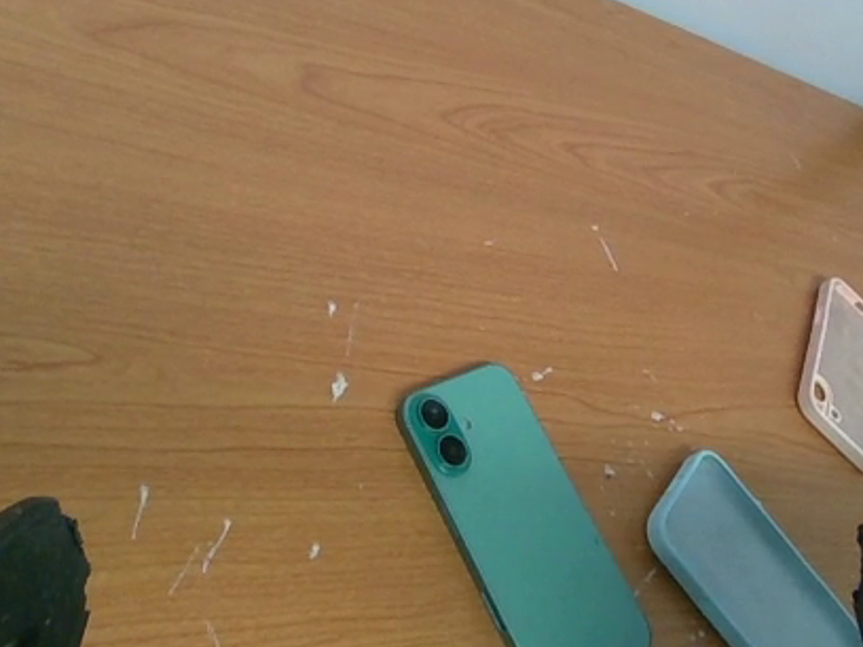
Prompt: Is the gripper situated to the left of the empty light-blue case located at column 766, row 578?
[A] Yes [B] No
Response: A

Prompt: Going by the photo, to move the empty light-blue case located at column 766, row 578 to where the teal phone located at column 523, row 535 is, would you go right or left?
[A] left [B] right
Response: A

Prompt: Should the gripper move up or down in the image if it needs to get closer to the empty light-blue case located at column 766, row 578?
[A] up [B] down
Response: B

